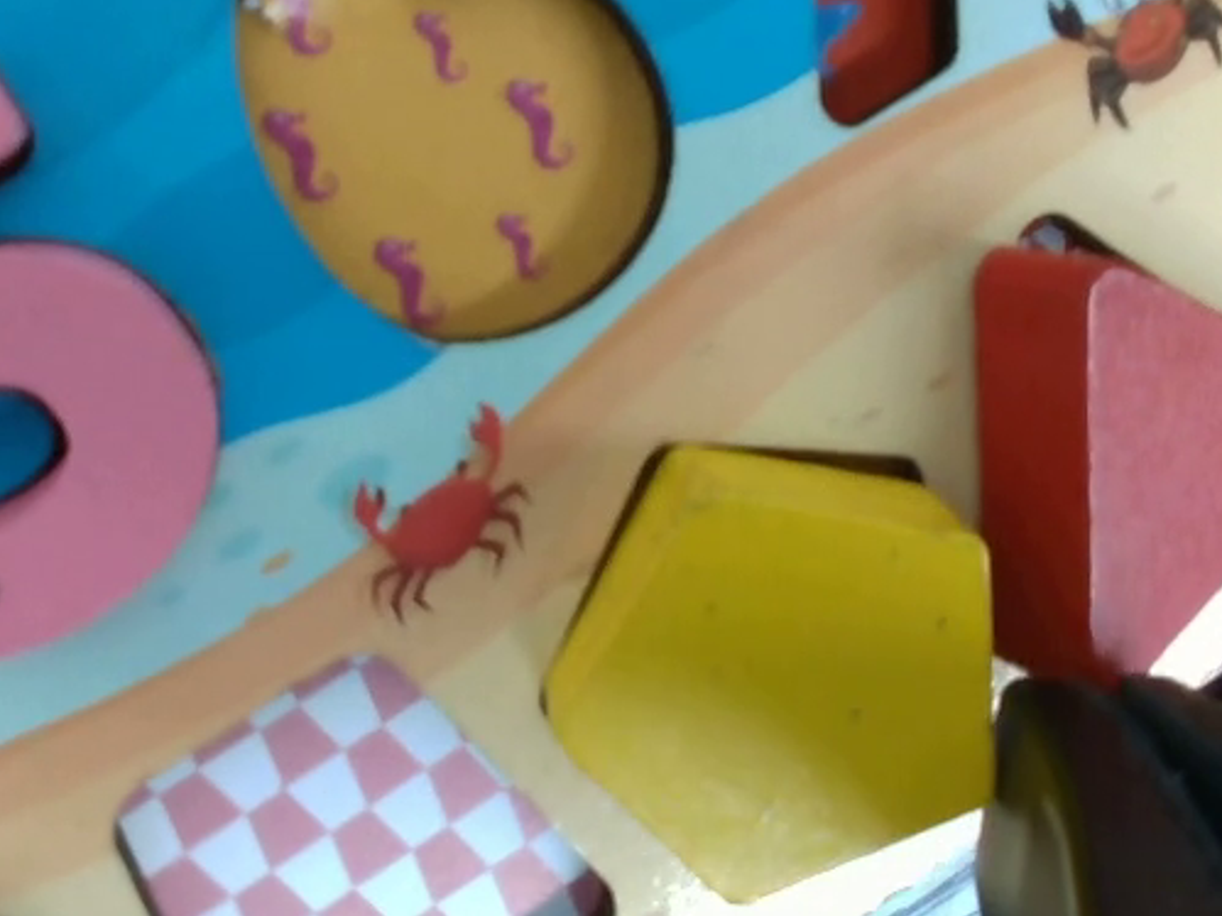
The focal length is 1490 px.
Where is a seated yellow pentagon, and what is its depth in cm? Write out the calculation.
Pixel: (782, 660)
Endpoints: (766, 451), (766, 895)
Span in the image = 895 − 451 = 444 px
Actual span ≈ 3.5 cm
Distance = focal length × actual span ÷ span in the image = 1490 × 3.5 ÷ 444 = 11.7 cm
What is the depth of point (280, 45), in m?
0.109
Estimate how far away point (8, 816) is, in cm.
11.1
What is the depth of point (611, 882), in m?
0.125
